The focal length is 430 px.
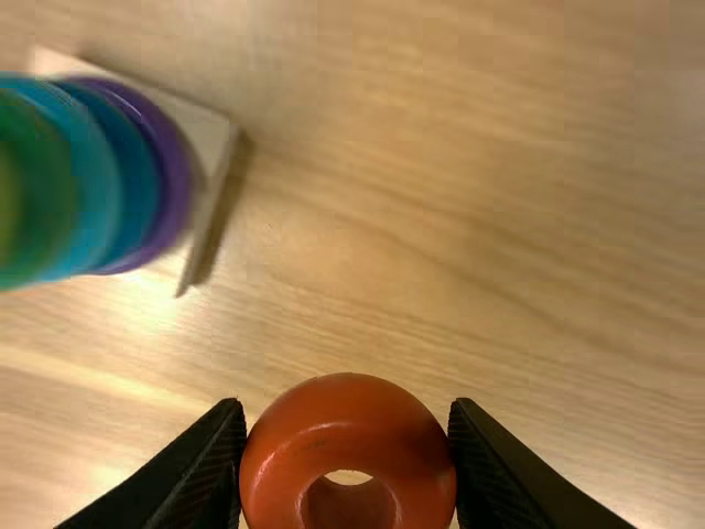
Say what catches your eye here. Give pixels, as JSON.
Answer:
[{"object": "orange ring", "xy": [278, 454]}]

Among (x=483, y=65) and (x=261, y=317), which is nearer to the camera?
(x=483, y=65)

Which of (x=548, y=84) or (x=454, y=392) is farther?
(x=454, y=392)

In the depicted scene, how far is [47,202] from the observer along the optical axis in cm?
10.9

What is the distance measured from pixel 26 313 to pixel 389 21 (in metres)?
0.227

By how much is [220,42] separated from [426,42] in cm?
8.9

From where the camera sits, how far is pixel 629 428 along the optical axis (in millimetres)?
217

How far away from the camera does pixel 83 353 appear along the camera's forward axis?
222 mm

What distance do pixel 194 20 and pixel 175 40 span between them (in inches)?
0.47

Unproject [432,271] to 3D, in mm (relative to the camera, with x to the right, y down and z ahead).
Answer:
(41, 2, 204)

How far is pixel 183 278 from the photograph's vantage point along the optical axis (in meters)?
0.192

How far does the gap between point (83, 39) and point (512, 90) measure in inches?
7.50

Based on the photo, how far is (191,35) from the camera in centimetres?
18.5

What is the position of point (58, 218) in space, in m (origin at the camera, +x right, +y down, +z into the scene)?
(-0.077, -0.013, 0.114)

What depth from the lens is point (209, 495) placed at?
0.073m

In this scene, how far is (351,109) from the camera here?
0.620ft

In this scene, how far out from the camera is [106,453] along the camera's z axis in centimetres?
23.5

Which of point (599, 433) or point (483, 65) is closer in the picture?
point (483, 65)
